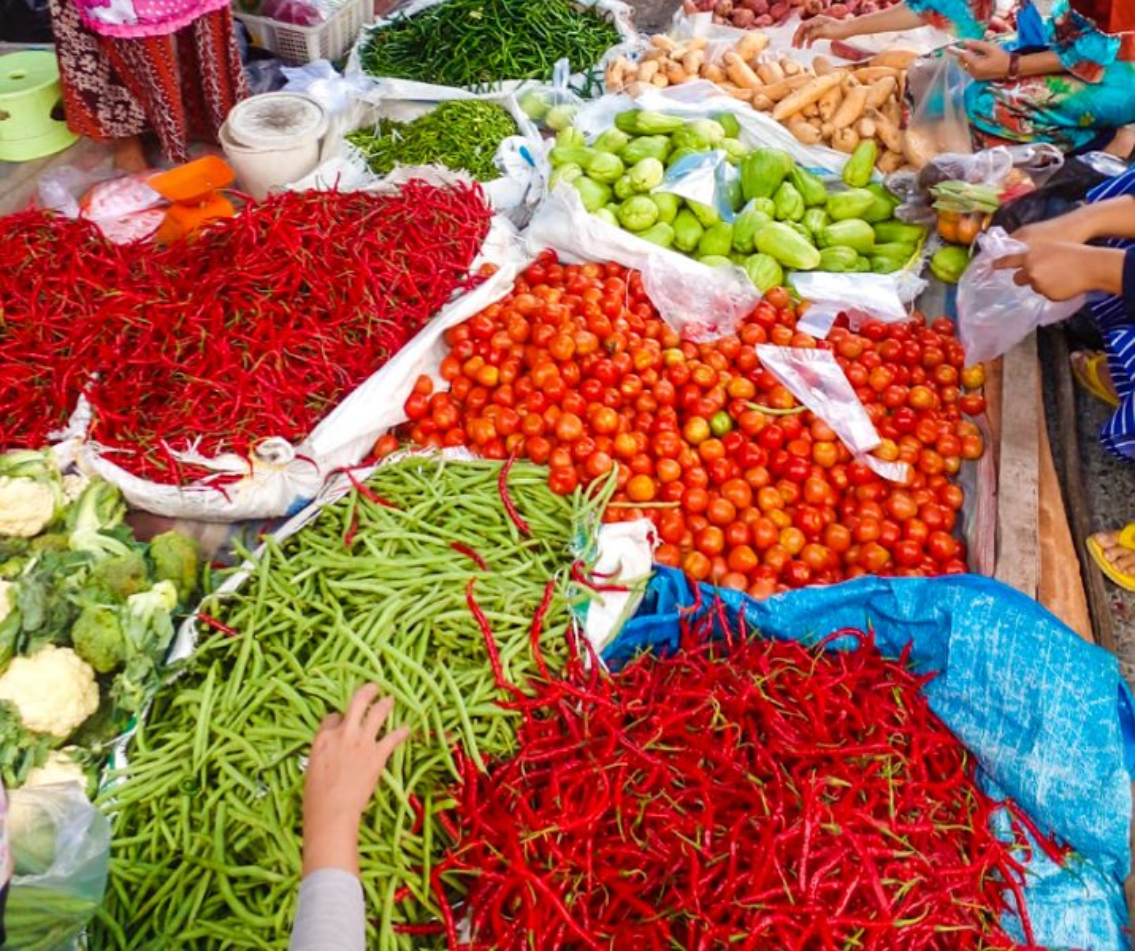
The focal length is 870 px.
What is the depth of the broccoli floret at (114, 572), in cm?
218.9
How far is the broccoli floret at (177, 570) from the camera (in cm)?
235.9
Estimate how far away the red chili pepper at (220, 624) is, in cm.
214.1
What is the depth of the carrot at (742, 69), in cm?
465.6
